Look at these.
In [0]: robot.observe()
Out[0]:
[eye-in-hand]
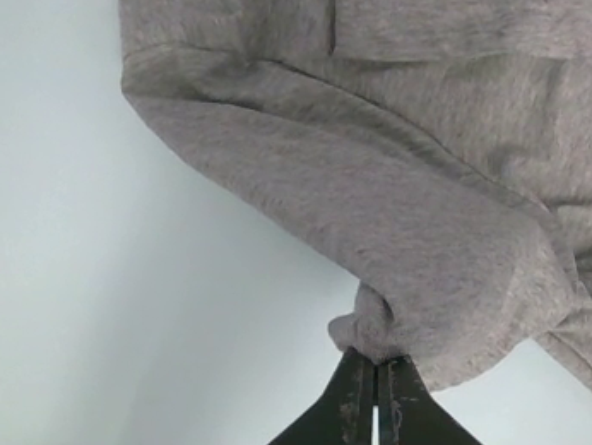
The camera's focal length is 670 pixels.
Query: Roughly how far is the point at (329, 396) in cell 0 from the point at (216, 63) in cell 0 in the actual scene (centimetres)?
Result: 21.7 cm
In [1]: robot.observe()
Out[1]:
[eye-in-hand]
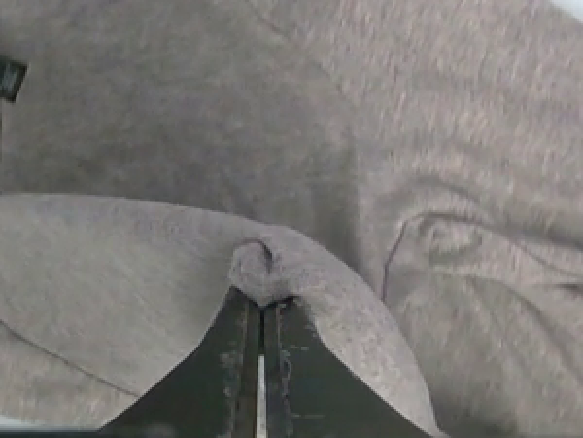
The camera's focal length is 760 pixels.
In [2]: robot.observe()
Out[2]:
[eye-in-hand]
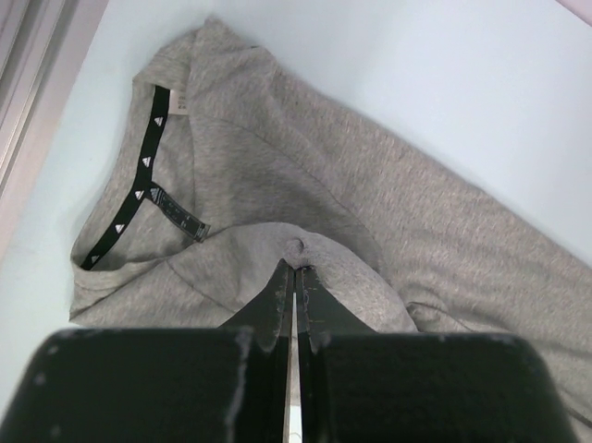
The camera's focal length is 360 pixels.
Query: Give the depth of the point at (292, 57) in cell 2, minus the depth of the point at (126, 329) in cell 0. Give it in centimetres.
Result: -5.7 cm
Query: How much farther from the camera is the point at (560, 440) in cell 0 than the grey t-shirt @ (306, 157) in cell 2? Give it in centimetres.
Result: 6.0 cm
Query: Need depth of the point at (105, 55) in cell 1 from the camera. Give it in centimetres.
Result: 31.2 cm
